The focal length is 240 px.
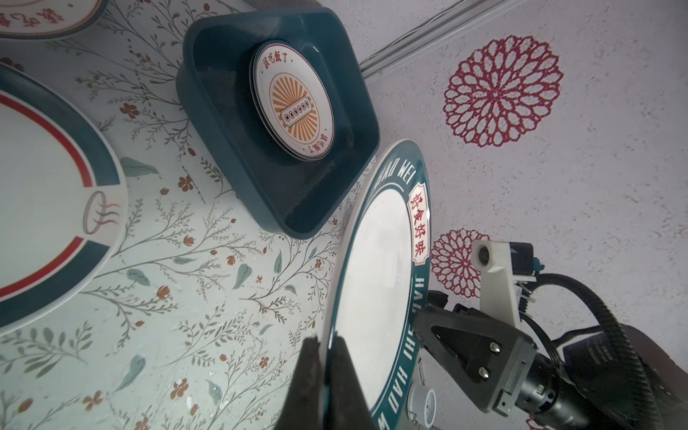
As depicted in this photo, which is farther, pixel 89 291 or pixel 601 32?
pixel 601 32

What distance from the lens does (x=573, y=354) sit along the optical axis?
0.712 feet

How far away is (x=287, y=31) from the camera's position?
371 millimetres

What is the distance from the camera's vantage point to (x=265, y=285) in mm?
340

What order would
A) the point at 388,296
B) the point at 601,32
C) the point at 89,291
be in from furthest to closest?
the point at 601,32
the point at 89,291
the point at 388,296

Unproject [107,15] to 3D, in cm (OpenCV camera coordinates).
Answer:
(-21.3, -18.4, 23.6)

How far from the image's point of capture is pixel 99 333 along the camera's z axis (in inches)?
8.16

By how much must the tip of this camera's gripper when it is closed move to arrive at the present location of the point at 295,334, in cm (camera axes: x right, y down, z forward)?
(-4.3, 12.4, 27.6)

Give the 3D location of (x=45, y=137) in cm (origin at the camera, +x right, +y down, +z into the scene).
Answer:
(-22.4, -5.8, 19.3)

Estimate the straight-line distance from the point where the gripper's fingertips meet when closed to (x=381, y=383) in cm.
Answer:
11.2

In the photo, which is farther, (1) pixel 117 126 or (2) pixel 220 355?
(2) pixel 220 355

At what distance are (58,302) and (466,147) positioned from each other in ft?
2.33

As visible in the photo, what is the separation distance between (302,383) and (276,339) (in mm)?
308

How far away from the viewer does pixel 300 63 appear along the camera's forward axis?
414mm

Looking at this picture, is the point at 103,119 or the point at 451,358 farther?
the point at 103,119

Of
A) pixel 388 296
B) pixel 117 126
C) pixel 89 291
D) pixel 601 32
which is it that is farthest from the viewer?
pixel 601 32

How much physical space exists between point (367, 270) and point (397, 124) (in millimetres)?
610

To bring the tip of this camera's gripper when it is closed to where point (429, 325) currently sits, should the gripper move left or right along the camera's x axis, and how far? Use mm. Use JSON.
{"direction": "right", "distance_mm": 92}

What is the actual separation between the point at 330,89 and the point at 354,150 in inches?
4.95

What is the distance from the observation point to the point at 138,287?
0.760 feet

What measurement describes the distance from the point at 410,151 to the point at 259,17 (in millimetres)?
261

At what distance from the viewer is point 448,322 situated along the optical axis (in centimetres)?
20.4

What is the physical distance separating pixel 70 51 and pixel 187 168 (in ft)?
0.42

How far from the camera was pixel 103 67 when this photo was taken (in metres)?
0.23

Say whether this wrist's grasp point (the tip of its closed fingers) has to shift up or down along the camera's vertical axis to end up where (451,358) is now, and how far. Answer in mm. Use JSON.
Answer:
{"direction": "down", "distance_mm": 62}

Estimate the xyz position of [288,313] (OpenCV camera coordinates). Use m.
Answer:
(-0.054, 0.142, 0.365)

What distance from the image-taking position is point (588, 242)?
0.48 meters
